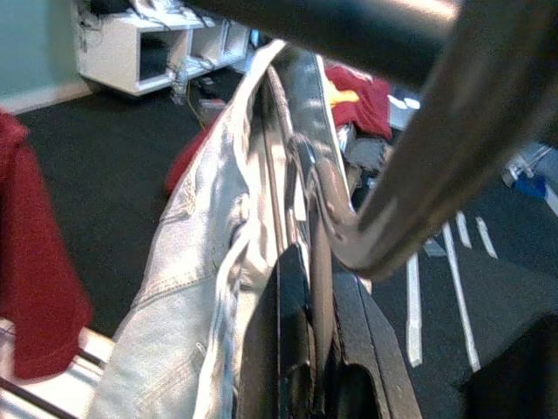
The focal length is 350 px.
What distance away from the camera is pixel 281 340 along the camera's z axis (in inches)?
2.61

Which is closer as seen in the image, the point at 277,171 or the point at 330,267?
the point at 330,267

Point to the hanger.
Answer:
[328, 197]

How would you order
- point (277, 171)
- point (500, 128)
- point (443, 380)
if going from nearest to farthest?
point (500, 128) → point (277, 171) → point (443, 380)

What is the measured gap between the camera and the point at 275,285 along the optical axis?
3.16 inches

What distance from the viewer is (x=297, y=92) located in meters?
0.125

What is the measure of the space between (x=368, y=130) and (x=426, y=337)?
2.144 ft

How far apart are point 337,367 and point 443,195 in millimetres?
38

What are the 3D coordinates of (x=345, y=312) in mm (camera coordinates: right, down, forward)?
(14, 23, 73)

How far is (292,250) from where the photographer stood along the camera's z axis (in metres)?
0.091

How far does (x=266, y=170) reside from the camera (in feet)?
0.435

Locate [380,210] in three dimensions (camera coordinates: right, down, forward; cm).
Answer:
(1.9, 0.1, 6.3)

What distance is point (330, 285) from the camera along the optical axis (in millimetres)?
77

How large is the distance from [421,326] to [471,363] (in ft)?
0.516

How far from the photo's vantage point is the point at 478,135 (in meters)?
0.046

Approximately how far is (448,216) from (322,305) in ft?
0.104

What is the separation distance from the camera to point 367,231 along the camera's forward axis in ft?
0.218

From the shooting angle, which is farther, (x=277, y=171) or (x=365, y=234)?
(x=277, y=171)
